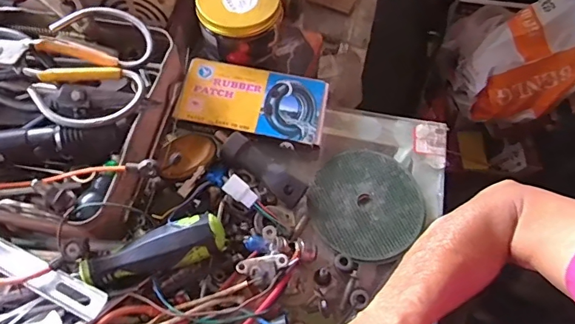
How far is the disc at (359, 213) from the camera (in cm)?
41.3
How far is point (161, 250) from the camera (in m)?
0.33
